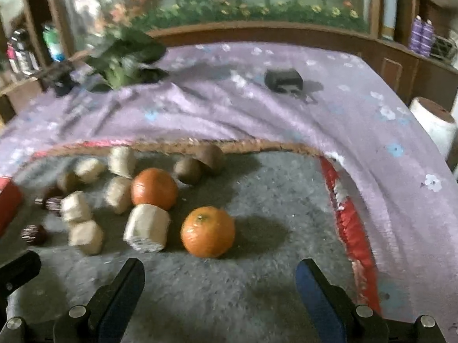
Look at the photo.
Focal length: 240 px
The real-world width of the pale cut fruit chunk located at (x=148, y=222) is close to 0.027 m.
For the orange located at (x=209, y=231), the width is 0.033 m.
The distance from the camera to the pale cut fruit chunk located at (x=148, y=222) is 0.150 m.
